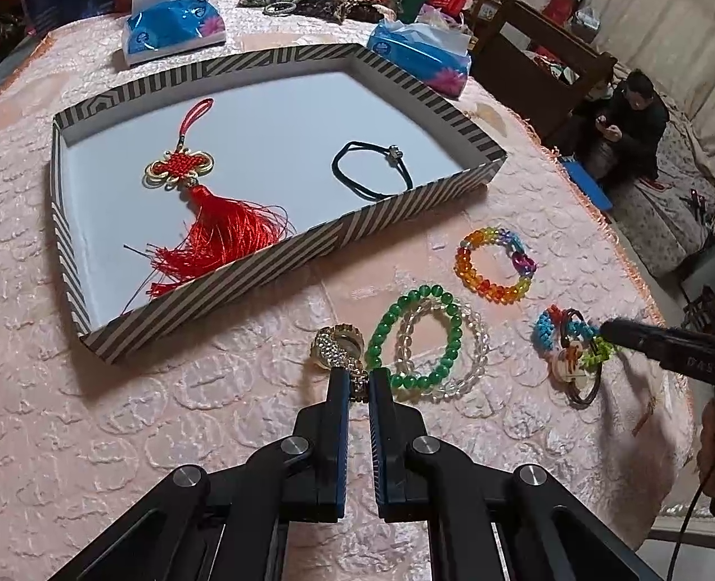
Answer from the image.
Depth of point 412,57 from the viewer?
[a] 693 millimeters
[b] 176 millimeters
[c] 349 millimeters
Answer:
c
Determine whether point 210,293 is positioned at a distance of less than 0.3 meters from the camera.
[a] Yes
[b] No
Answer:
a
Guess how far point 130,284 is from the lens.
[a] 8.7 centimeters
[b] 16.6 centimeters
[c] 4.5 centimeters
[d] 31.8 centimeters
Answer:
b
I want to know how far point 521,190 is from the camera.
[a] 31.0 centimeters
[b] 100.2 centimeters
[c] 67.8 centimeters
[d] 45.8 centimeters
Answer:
a
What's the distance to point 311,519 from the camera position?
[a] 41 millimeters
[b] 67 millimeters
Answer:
b
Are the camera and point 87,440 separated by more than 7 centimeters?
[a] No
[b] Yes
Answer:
b
